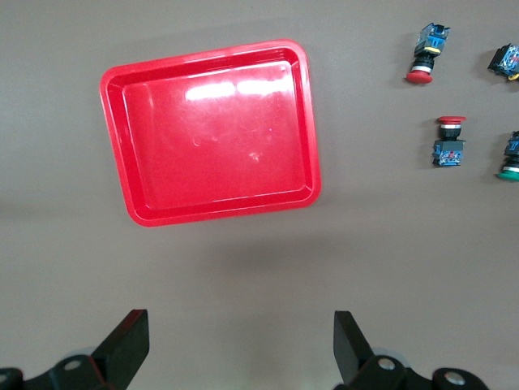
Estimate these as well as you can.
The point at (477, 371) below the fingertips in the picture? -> yes
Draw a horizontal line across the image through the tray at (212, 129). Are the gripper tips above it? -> no
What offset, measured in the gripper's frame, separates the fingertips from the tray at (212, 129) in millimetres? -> 74 millimeters left, then 145 millimeters up, then 375 millimeters forward
